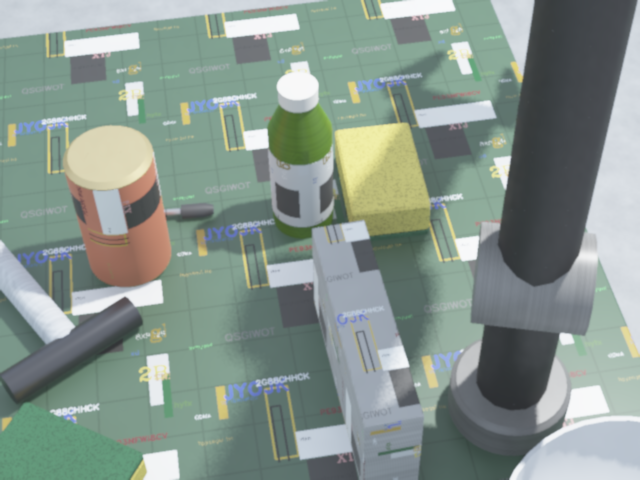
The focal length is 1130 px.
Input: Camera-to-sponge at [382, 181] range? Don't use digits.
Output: Ninety-two centimetres
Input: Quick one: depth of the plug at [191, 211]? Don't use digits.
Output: Ninety-four centimetres
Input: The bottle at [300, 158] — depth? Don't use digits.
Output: Eighty-six centimetres
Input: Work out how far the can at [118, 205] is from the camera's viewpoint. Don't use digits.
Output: Eighty-three centimetres
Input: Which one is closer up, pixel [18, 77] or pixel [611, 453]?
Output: Pixel [611, 453]
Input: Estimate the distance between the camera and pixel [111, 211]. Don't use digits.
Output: Eighty-three centimetres
